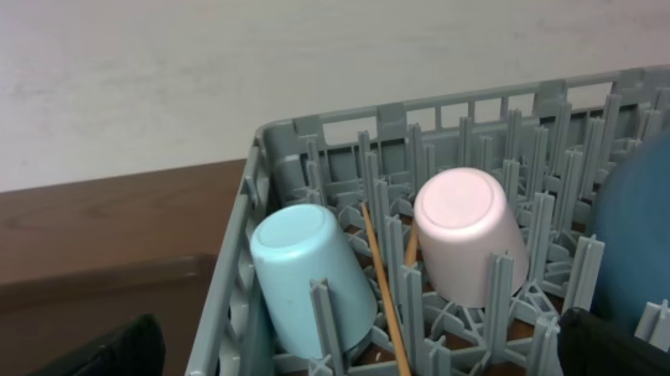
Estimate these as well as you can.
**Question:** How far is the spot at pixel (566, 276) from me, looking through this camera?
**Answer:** approximately 289 mm

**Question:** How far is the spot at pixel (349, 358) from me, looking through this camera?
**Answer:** approximately 256 mm

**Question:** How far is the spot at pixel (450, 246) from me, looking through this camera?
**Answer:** approximately 232 mm

